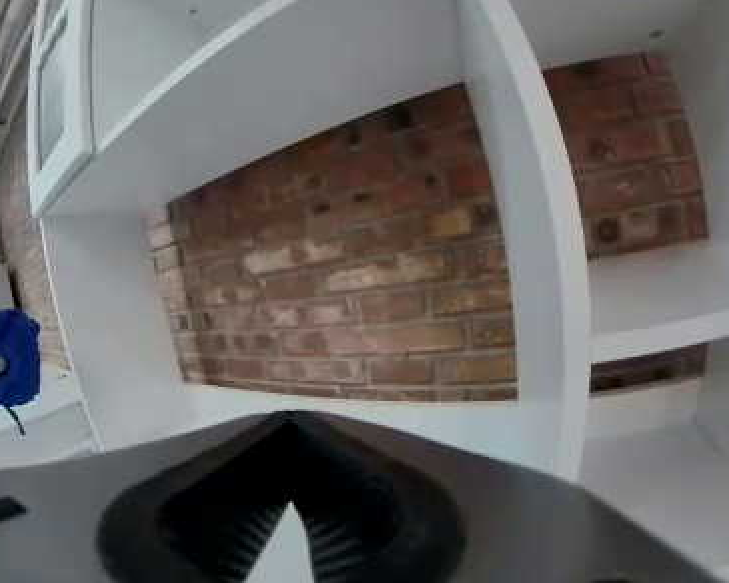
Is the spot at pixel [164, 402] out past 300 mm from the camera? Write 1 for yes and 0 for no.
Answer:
1
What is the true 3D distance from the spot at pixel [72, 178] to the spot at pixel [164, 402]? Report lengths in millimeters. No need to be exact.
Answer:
about 523 mm
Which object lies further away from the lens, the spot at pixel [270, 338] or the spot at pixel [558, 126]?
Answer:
the spot at pixel [270, 338]
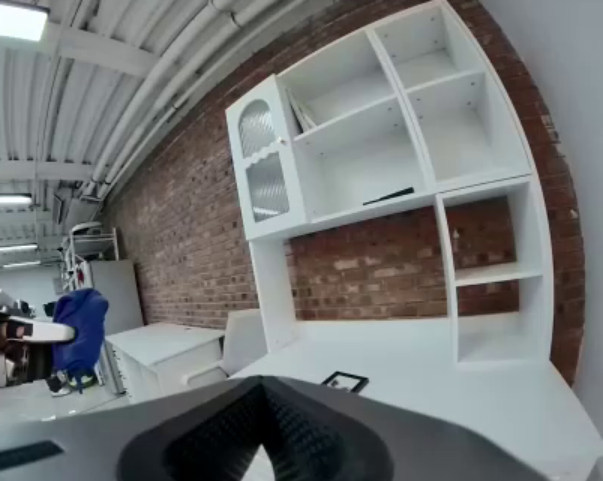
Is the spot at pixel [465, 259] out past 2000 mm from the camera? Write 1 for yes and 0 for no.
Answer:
0
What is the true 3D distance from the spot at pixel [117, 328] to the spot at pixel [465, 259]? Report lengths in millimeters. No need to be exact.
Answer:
about 2874 mm
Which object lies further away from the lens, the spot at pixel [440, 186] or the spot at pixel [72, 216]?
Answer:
the spot at pixel [72, 216]
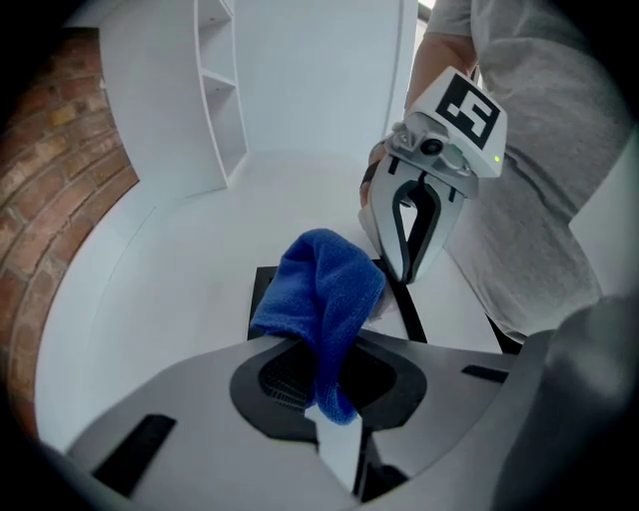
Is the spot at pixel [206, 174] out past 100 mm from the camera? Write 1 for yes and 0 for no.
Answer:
1
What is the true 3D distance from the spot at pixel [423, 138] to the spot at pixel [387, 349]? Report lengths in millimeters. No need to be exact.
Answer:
about 139 mm
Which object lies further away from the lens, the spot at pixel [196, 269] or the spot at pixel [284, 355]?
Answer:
the spot at pixel [196, 269]
